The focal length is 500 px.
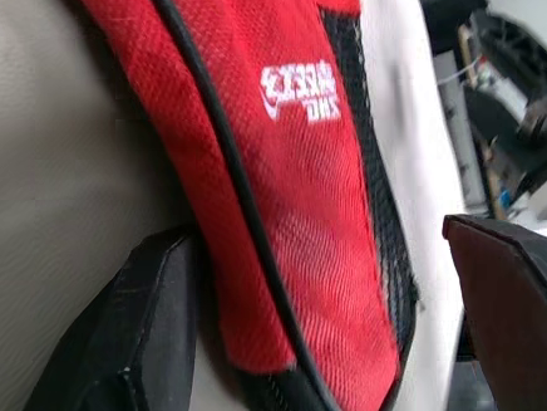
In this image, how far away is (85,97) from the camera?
0.084 m

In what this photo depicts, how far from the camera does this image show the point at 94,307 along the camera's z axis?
0.237 ft

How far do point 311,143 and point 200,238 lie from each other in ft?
0.128

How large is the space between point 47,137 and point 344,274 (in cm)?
7.4

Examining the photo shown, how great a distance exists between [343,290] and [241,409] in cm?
3.5

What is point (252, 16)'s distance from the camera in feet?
0.342

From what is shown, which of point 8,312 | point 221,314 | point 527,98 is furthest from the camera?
point 527,98

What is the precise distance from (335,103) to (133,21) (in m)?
0.067

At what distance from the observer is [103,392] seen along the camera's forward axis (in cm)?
6.2

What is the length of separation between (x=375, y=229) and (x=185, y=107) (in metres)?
0.103

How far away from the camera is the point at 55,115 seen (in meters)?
0.081

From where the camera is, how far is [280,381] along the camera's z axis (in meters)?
0.096

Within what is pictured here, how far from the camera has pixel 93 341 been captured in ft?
0.218

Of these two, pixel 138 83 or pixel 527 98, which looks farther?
pixel 527 98

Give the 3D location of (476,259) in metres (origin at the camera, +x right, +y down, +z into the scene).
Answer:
(0.038, 0.010, 0.094)

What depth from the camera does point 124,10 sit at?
7.7 centimetres

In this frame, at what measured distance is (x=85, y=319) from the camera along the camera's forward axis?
2.76 inches

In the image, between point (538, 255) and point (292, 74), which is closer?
point (538, 255)

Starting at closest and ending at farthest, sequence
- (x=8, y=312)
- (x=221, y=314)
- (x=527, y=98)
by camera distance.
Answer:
(x=8, y=312) → (x=221, y=314) → (x=527, y=98)

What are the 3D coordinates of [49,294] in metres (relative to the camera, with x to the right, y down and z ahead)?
(-0.035, 0.014, 0.078)

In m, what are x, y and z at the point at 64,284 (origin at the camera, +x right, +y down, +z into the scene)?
(-0.034, 0.013, 0.080)
